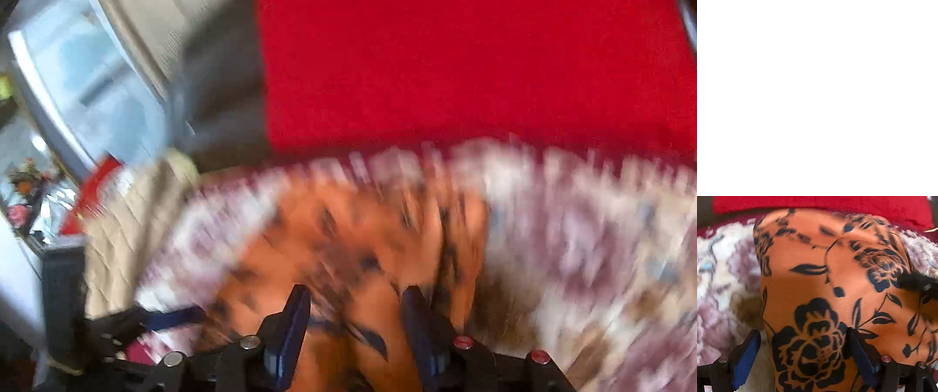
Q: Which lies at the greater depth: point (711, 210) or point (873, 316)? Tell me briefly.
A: That would be point (711, 210).
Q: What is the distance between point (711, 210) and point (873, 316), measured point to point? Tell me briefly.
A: 0.435 m
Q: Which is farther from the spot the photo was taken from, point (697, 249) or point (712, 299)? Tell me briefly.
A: Point (697, 249).
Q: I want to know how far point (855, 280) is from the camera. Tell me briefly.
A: Approximately 0.124 m.
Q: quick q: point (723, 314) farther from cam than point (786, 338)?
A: yes
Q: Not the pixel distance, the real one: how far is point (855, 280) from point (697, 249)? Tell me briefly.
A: My estimate is 0.337 m.
